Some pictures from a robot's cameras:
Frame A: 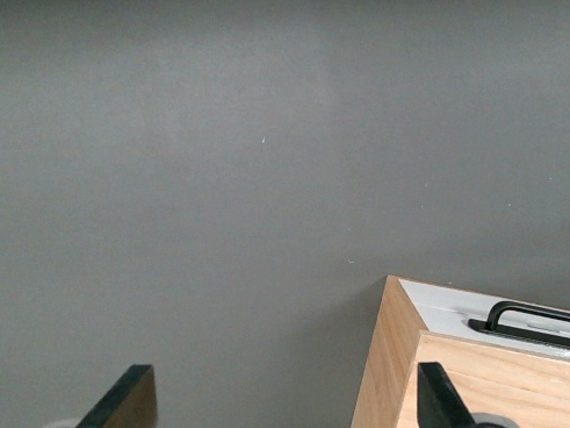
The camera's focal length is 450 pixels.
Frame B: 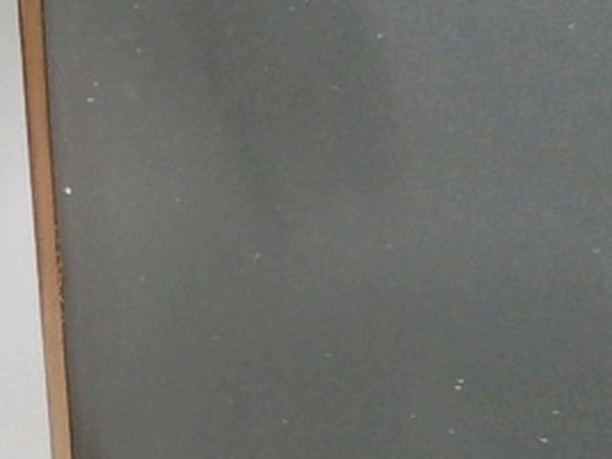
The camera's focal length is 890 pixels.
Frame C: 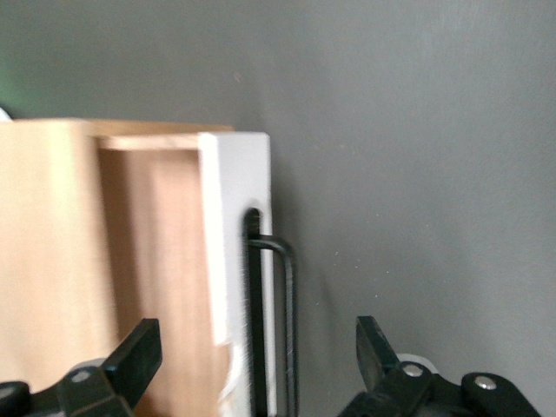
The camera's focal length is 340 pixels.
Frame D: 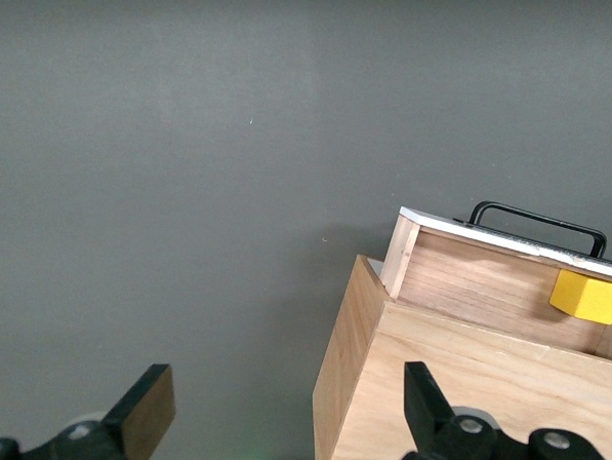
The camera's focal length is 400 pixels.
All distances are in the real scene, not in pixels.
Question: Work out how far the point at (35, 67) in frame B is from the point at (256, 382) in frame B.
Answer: Best guess: 0.121 m.

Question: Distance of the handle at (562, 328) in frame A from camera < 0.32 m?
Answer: No

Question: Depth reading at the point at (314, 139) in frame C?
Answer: The camera is 0.371 m from the point at (314, 139) in frame C.

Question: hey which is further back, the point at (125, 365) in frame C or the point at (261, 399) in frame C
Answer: The point at (261, 399) in frame C.

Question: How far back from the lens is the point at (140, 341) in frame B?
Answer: I'd estimate 0.285 m.

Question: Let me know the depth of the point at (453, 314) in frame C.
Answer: About 0.352 m.

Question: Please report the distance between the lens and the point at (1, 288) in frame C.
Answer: It's roughly 0.278 m from the lens.

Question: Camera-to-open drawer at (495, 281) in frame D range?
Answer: Maybe 0.478 m.

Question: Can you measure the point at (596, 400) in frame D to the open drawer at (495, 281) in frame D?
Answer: Estimated: 0.166 m.

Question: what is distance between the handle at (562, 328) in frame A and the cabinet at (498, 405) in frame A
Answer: Around 0.129 m, point to point.

